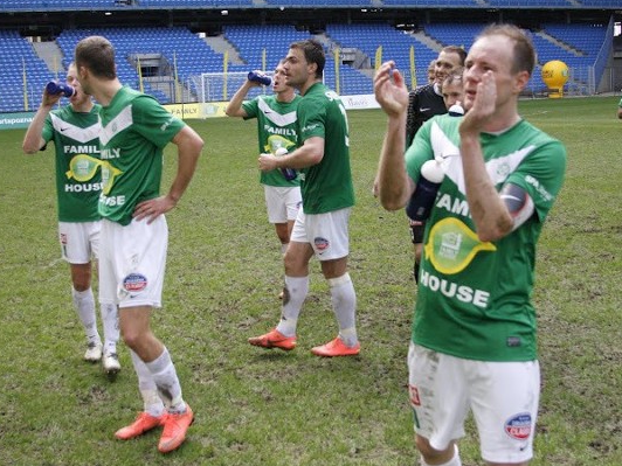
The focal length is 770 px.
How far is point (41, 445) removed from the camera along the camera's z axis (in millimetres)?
4578

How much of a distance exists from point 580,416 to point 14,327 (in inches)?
188

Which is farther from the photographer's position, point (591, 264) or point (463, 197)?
point (591, 264)

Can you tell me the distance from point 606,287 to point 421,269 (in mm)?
4943

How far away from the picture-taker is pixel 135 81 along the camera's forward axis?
40.5 metres

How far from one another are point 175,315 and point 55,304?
4.56 feet

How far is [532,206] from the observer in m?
2.70

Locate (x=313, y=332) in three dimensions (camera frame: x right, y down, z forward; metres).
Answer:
(0.03, 0.84, 6.52)

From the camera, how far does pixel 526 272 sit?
9.32ft

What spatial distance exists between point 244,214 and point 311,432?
761cm

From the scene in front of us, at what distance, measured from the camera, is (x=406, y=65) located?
46183 millimetres

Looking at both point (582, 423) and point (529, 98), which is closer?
point (582, 423)

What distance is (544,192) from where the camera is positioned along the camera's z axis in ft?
8.98

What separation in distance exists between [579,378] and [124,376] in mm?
3240

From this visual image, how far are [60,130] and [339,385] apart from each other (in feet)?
9.27

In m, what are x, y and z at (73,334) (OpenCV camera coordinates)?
(-2.04, 0.87, 6.62)

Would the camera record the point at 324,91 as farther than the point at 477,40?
Yes

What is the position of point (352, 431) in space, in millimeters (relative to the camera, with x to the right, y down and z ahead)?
(249, 1190, 4592)

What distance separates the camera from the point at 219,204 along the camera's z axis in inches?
508

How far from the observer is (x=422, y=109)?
6559mm

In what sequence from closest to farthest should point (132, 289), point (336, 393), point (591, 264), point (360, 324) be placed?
point (132, 289) < point (336, 393) < point (360, 324) < point (591, 264)

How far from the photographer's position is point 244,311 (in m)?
7.12

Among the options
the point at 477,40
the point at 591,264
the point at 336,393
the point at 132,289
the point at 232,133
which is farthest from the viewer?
the point at 232,133
